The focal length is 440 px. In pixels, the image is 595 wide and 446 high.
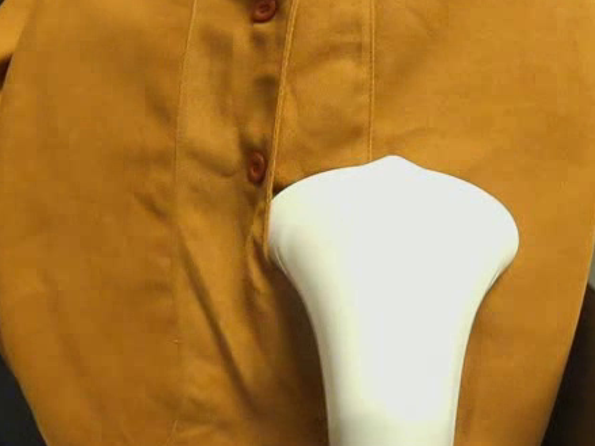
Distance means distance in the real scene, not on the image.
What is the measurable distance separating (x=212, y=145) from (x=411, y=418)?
0.557 feet

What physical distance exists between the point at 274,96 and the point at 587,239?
16.8cm

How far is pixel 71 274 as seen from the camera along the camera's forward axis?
0.772 feet

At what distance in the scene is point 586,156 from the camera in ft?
0.584

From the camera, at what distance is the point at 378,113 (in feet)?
0.652

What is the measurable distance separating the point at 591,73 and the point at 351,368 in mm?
195

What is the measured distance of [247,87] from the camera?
21.0 cm

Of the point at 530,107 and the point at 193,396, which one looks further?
the point at 193,396

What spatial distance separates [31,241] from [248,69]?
0.531 feet

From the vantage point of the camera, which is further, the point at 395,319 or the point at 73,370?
the point at 73,370

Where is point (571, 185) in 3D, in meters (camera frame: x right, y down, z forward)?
(0.125, -0.027, 0.180)

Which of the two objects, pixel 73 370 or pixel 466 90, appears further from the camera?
pixel 73 370

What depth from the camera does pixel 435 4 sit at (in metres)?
0.190

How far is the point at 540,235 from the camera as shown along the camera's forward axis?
0.184m

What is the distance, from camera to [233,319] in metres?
0.223

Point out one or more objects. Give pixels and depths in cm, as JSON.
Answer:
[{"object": "white garment steamer", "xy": [389, 354], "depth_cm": 11.6}, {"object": "orange-brown button-up shirt", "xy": [167, 221], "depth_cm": 22.8}, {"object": "lowest visible button", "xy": [256, 167], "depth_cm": 21.2}]

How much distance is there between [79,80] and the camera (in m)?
0.221

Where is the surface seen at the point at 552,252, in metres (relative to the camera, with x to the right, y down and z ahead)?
(0.118, 0.012, 0.183)
